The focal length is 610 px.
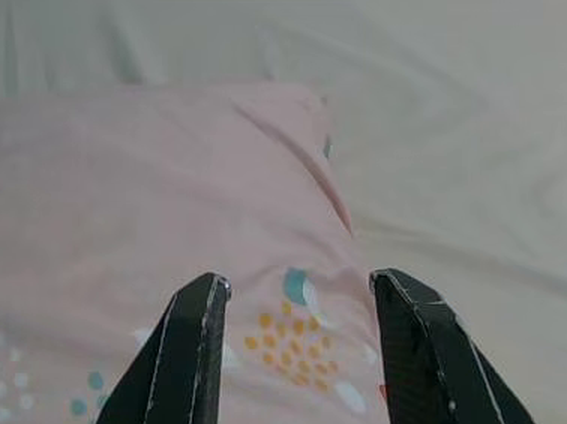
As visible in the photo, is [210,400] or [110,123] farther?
[110,123]

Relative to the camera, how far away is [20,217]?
33.2cm

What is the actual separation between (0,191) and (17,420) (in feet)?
0.457

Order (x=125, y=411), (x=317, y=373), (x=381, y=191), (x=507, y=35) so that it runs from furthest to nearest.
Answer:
(x=507, y=35)
(x=381, y=191)
(x=317, y=373)
(x=125, y=411)

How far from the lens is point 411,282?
10.4cm

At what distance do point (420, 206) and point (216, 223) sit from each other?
0.250 metres

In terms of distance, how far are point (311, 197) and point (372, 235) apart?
120 mm

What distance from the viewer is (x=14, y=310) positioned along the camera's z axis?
29.2 cm

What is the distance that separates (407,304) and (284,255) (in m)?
0.268

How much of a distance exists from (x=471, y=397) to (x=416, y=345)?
0.55 inches

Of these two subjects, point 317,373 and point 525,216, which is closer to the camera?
point 317,373

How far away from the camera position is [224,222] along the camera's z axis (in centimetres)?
36.2

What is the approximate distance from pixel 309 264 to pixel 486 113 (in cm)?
37.5

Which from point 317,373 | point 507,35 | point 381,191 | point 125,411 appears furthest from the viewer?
point 507,35

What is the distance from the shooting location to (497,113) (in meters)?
0.659

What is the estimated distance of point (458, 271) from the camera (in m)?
0.509

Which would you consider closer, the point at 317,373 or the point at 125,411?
the point at 125,411

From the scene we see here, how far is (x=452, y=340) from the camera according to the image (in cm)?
8.6

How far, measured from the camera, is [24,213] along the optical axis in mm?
334

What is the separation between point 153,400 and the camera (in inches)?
3.00

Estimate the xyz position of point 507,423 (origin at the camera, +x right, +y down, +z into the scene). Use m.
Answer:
(0.027, 0.025, 0.075)

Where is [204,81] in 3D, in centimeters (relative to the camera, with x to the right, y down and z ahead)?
(-8.2, -13.5, 62.9)

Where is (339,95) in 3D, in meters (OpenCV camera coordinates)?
(0.058, -0.122, 0.642)
